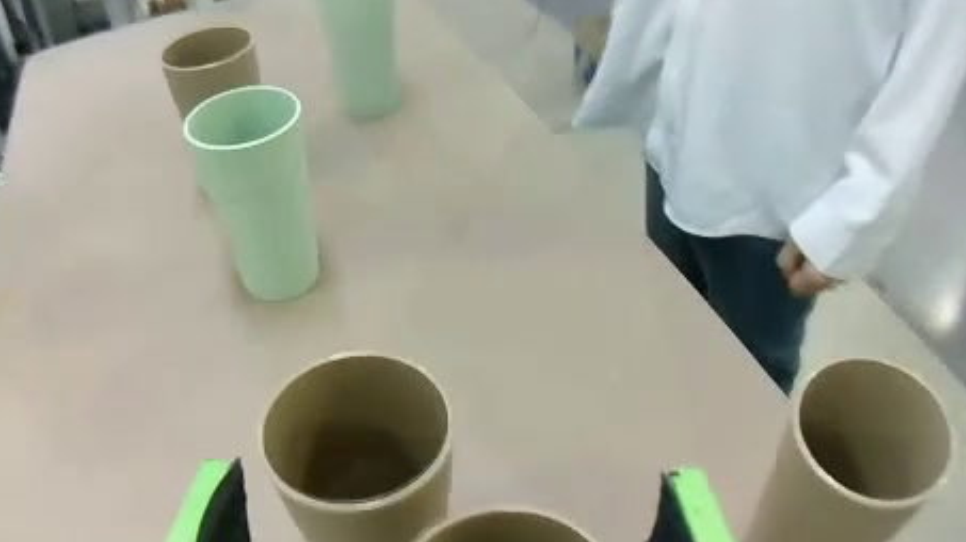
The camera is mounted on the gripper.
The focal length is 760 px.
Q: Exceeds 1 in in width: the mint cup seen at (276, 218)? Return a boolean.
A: True
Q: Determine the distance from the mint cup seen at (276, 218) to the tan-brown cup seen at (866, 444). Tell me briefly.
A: approx 16.9 in
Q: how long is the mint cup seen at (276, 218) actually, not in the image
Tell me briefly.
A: Maybe 6.9 in.
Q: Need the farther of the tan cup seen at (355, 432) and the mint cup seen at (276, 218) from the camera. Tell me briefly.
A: I think the mint cup.
